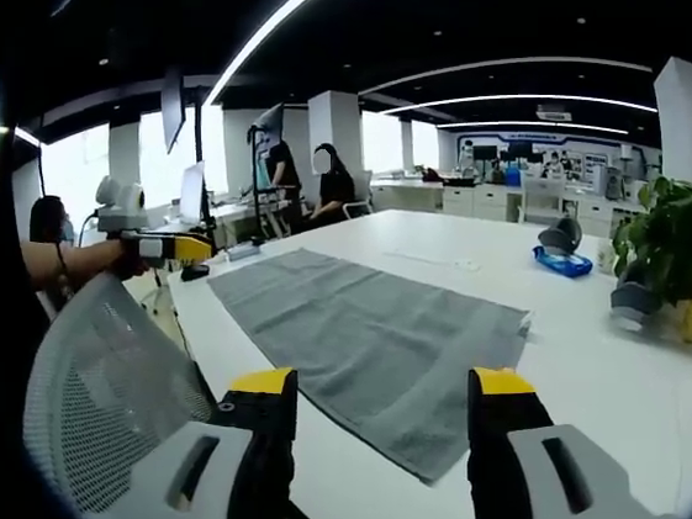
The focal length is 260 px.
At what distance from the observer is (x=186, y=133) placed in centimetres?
362.4

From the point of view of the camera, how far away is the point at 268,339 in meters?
0.391

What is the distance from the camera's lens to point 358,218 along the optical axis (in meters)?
1.268

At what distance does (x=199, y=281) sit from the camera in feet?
2.201

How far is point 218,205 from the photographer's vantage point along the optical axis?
3214 mm

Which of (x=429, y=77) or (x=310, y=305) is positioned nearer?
(x=310, y=305)

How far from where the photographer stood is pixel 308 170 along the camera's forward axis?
4.987 m

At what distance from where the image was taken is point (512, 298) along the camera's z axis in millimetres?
415

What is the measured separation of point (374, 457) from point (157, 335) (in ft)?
1.094

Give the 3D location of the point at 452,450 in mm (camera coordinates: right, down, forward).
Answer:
(92, 180, 180)

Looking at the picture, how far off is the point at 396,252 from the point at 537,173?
312.4 centimetres

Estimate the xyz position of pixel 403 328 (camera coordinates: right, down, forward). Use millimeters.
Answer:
(87, 106, 384)

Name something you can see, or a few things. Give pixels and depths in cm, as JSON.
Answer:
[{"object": "towel", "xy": [366, 332], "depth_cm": 38.8}]

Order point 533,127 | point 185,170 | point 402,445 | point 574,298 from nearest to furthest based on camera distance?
point 402,445 < point 574,298 < point 185,170 < point 533,127

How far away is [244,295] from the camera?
1.841ft

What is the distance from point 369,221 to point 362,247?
40.0 cm

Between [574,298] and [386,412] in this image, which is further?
[574,298]

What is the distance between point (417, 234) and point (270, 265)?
510 mm
